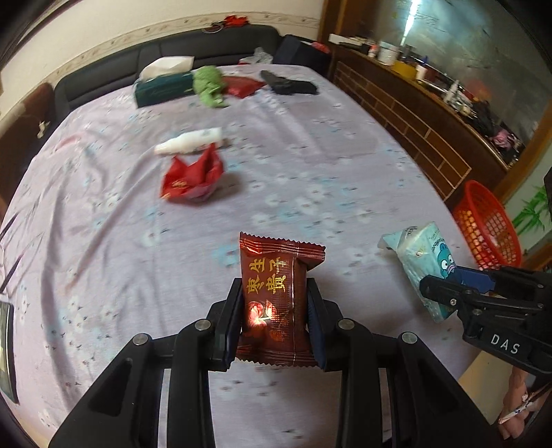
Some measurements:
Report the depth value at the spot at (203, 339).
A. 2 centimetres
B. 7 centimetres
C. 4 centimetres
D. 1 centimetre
B.
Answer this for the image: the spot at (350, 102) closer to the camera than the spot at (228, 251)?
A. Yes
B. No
B.
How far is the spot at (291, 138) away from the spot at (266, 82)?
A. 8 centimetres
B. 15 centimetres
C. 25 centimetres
C.
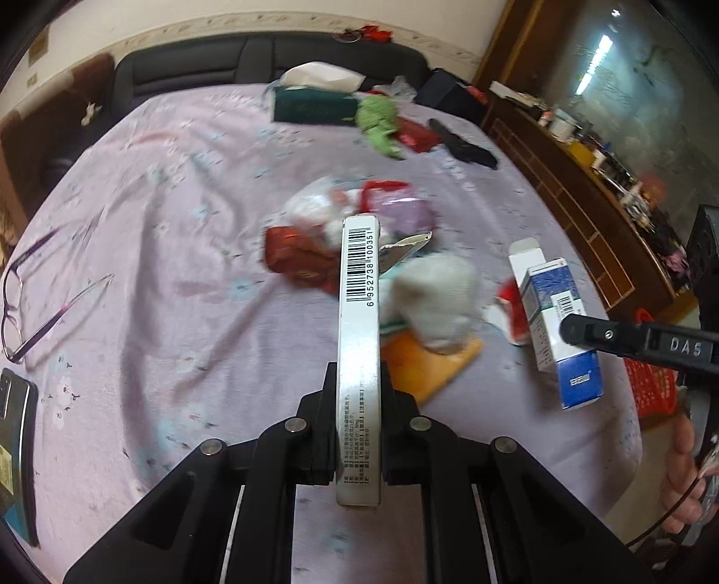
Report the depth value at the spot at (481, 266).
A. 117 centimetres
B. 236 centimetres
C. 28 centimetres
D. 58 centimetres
C.
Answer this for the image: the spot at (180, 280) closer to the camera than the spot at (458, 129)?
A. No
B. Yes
B.
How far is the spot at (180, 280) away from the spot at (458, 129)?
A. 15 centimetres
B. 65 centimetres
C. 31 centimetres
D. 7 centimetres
B.
